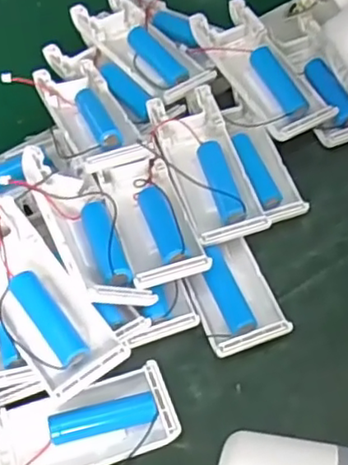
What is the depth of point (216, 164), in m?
0.344
